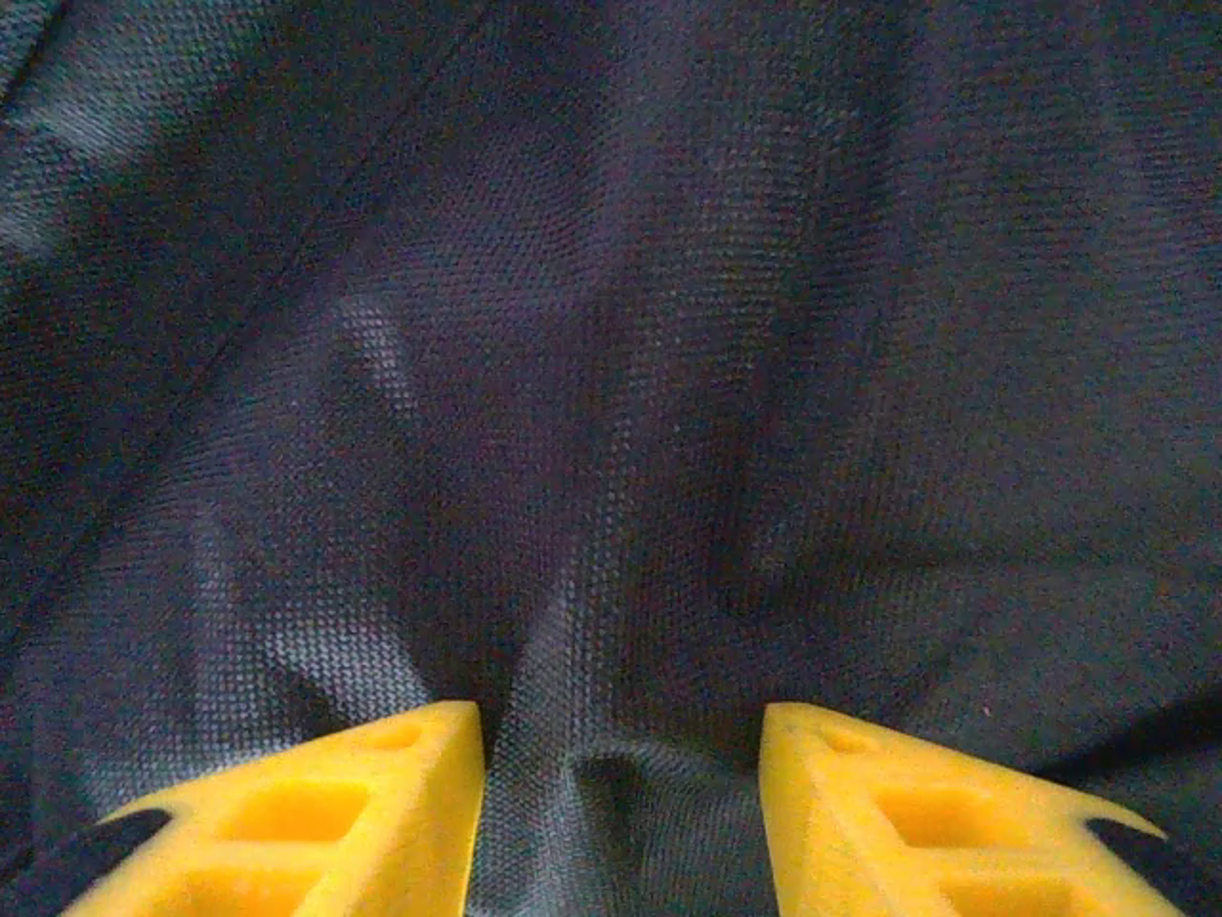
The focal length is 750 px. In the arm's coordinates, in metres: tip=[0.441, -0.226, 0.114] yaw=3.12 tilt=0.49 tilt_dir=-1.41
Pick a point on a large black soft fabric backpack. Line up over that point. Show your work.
Large black soft fabric backpack: pixel (631, 383)
Where the gripper would land: (619, 692)
Gap right in the image ≈ 0.001 m
Gap up in the image ≈ 0.039 m
Image right, in the arm's axes = (cos(yaw), sin(yaw)) = (cos(3.12), sin(3.12)) = (-1.000, 0.022)
Image up, in the arm's axes = (-sin(yaw), cos(yaw)) = (-0.022, -1.000)
Move = gap right * image right + gap up * image up = 0.001 * (-1.000, 0.022) + 0.039 * (-0.022, -1.000) = (-0.002, -0.039) m
New position = tip + move = (0.441, -0.226) + (-0.002, -0.039) = (0.439, -0.265) m
Distance to move = sqrt((-0.002)^2 + (-0.039)^2) = 0.039 m
Lined up before moving (within 0.02 m)? 0.039 >= 0.02, so no
